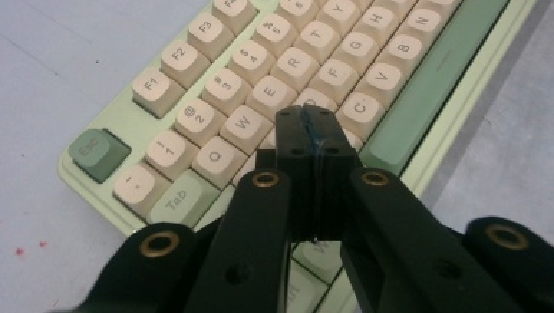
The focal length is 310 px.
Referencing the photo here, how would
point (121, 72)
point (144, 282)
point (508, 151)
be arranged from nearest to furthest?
point (144, 282) → point (508, 151) → point (121, 72)

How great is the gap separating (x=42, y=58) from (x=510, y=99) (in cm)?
28.8

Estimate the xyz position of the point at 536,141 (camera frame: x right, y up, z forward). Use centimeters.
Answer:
(12.3, 0.7, 14.3)

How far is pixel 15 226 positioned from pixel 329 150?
0.582 feet

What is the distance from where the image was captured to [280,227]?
6.3cm

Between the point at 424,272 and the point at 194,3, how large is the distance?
220 millimetres

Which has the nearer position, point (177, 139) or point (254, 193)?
point (254, 193)

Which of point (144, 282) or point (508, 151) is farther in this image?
point (508, 151)

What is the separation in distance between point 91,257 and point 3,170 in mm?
84

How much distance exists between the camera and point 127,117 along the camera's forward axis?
0.147 m

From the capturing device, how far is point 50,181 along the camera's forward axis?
17.5 cm

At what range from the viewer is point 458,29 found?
140 mm

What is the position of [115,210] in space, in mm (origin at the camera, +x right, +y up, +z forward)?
(-68, -23, 132)

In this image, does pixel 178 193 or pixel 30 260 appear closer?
pixel 178 193

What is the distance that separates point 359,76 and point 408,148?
0.041 meters

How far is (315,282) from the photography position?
110 mm

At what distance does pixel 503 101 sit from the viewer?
15.3 centimetres

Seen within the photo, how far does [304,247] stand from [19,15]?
0.901 feet

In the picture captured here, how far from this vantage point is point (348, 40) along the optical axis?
14.4 cm

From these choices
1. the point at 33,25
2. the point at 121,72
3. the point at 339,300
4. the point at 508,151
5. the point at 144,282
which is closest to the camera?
the point at 144,282

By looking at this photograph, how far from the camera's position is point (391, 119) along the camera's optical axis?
0.423 feet

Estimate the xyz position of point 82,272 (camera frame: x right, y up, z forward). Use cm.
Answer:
(-9.4, -5.6, 15.2)

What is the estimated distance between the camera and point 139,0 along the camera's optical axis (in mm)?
222
